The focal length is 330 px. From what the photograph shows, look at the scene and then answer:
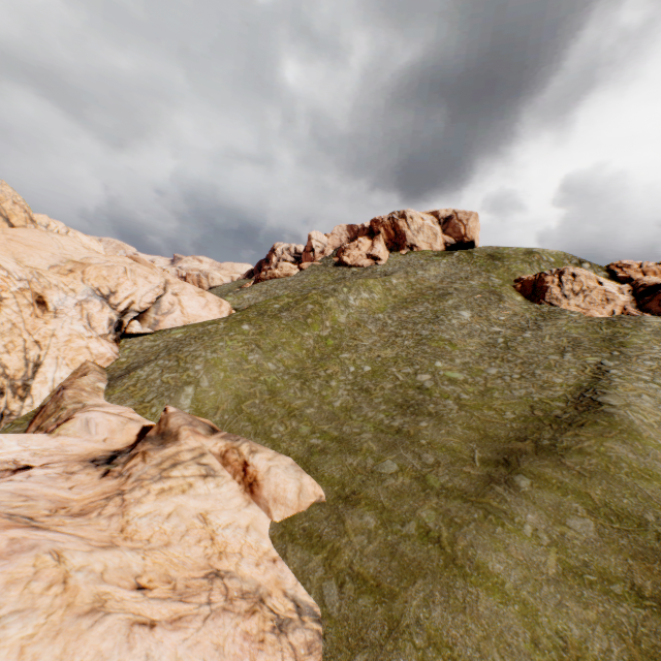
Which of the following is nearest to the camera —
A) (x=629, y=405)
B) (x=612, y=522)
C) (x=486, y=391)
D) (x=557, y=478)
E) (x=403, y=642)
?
(x=403, y=642)

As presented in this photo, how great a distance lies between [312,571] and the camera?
12617mm

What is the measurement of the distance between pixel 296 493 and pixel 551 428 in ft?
51.8

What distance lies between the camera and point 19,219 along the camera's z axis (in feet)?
138

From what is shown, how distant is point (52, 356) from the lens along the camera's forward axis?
27609 millimetres

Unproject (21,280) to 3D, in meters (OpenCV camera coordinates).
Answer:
(-24.50, -3.97, 26.17)

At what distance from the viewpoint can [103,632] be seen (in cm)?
663

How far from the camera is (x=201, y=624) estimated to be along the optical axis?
27.1 ft

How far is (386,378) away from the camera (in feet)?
101

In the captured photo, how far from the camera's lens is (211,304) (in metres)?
45.6

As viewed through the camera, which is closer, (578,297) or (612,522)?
(612,522)

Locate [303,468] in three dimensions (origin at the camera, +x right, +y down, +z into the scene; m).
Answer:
(-1.61, 8.10, 19.42)

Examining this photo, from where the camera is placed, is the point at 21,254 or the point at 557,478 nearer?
the point at 557,478

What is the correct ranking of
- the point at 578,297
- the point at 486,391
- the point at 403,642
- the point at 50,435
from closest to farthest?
the point at 403,642 → the point at 50,435 → the point at 486,391 → the point at 578,297

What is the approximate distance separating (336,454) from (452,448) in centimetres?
702

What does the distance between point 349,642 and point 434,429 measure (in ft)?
45.6

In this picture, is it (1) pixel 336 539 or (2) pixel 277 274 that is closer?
(1) pixel 336 539

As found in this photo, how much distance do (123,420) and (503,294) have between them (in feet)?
168

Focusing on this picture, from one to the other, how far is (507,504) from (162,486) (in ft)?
50.4

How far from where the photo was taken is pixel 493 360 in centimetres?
3228

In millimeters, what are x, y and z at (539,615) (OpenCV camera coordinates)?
(6783, 9228, 10719)

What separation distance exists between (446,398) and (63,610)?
24.4m

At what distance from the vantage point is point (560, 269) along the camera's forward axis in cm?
5172
